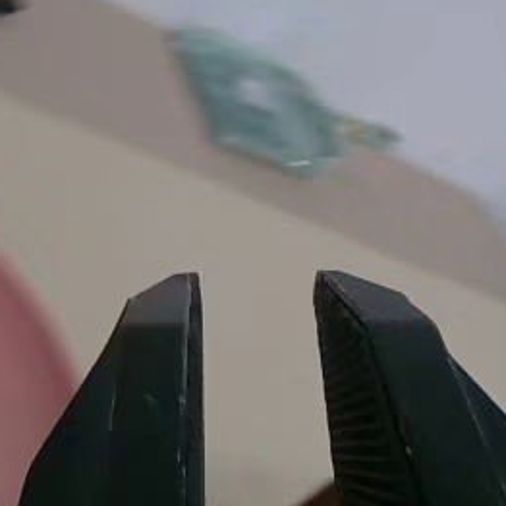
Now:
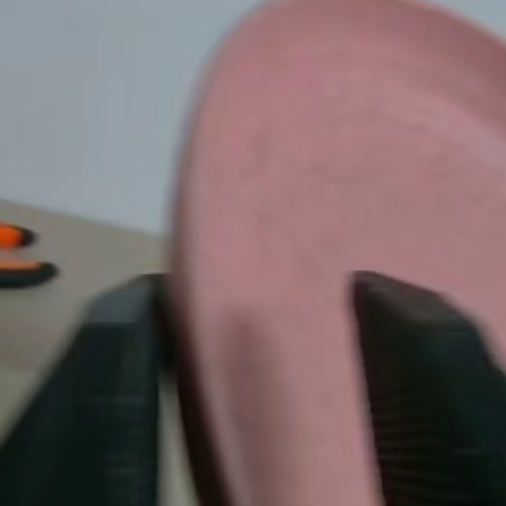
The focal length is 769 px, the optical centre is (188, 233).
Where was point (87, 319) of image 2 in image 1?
on the gripper
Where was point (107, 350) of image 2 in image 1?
on the gripper
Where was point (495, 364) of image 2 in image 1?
on the gripper
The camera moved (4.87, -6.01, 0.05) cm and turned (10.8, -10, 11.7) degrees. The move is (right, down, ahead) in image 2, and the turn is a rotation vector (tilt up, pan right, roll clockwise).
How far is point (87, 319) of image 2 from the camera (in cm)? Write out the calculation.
In image 1: it moves with the camera, so can't triangulate
Depth by eye: about 8.3 cm
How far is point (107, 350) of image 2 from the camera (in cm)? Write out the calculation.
In image 1: it moves with the camera, so can't triangulate
Depth by eye: about 7.8 cm
